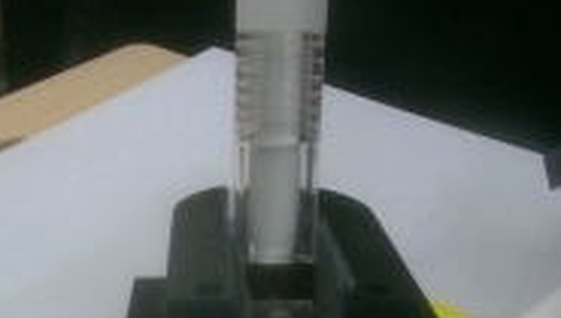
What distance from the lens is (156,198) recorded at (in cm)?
45.3

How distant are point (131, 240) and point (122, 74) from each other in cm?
29.5

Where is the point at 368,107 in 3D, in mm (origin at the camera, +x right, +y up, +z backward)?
(76, 45, -608)

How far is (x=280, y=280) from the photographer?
9.1 cm

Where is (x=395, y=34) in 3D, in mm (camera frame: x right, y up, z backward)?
(156, 171, -954)

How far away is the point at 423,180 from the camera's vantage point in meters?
0.514

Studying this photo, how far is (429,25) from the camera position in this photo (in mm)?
933

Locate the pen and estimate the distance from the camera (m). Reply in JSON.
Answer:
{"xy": [280, 68], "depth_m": 0.091}

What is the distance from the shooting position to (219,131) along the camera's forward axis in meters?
0.543

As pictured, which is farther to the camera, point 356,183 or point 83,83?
point 83,83

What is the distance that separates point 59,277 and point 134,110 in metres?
0.214

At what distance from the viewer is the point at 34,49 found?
160.4cm

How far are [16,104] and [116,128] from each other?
4.94 inches

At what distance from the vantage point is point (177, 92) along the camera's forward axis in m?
0.594

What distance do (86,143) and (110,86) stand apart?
14.6cm

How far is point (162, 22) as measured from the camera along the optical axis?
136.6 centimetres
